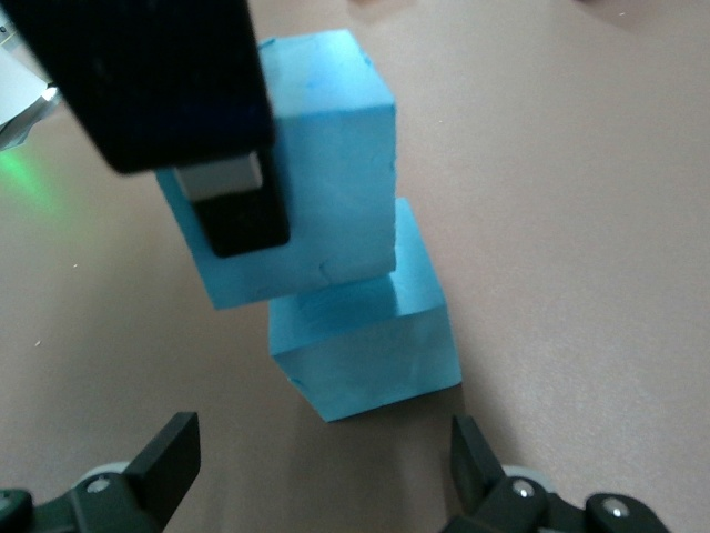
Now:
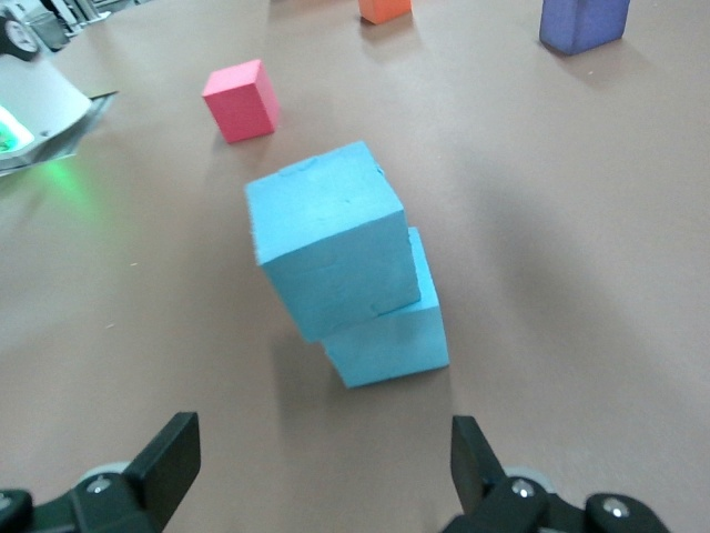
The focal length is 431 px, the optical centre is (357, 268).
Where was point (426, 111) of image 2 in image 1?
[423, 71]
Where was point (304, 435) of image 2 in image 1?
[268, 486]
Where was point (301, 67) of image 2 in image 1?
[280, 35]
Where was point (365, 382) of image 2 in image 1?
[350, 410]
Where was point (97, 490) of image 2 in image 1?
on the gripper
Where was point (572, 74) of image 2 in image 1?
[600, 18]
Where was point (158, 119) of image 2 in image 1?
hidden
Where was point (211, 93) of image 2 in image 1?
hidden
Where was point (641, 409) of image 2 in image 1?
out of view
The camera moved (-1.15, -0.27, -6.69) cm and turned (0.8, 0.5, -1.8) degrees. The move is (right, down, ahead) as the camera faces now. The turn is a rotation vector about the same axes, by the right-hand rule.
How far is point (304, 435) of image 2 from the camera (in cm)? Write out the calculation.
Same point in image 1: (268, 486)
Lens distortion: small
Corrected for the turn = (268, 486) rotated by (-0.8, -0.5, 1.8) degrees = (256, 491)
Disparity in y = 491 - 435 = 56 px
Pixels from centre = 491 - 268 = 223 px
Depth = (focal length · move down - pixels from centre · move ahead) / disparity = (431 · (-0.27) - 223 · (-6.69)) / 56 = (-116.37 - (-1491.87)) / 56 = 1375.5 / 56 = 24.6 cm
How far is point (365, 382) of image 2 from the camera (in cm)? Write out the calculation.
Same point in image 1: (350, 410)
Lens distortion: small
Corrected for the turn = (350, 410) rotated by (-0.8, -0.5, 1.8) degrees = (342, 416)
Disparity in y = 416 - 382 = 34 px
Pixels from centre = 416 - 268 = 148 px
Depth = (focal length · move down - pixels from centre · move ahead) / disparity = (431 · (-0.27) - 148 · (-6.69)) / 34 = (-116.37 - (-990.12)) / 34 = 873.75 / 34 = 25.7 cm
